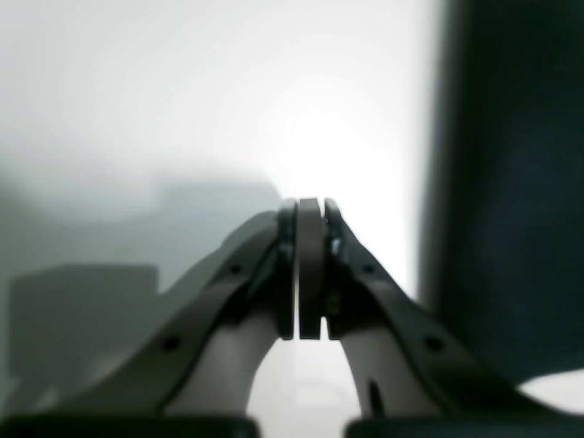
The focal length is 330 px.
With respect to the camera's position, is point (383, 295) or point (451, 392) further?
point (383, 295)

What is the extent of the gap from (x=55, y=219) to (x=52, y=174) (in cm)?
1.5

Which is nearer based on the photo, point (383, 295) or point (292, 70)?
point (383, 295)

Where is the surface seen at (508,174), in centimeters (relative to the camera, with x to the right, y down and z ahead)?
(9.3, -1.9, 13.8)

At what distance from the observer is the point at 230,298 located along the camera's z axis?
7.6cm

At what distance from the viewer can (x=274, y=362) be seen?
0.426 feet

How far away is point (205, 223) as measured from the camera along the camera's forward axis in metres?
0.123

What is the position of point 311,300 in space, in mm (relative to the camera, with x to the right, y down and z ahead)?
(6, 24, 96)

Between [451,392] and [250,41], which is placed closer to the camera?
[451,392]

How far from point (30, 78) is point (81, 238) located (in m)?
0.054

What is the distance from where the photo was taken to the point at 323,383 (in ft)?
0.438

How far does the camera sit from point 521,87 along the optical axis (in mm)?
135

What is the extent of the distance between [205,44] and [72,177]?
6.5cm

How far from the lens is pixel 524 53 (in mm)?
134

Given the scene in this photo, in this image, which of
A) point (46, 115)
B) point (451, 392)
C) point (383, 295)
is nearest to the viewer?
point (451, 392)

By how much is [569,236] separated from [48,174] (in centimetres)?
21.3

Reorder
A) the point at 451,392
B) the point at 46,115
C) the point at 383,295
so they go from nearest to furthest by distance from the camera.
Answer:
the point at 451,392, the point at 383,295, the point at 46,115

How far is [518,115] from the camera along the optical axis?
13.6 cm

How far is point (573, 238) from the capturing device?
0.146 meters

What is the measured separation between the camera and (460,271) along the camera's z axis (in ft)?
0.456

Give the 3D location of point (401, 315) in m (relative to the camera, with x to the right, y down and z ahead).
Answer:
(0.023, 0.020, 0.069)

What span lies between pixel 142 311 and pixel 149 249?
23 mm

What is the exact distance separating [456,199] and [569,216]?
5.9 cm
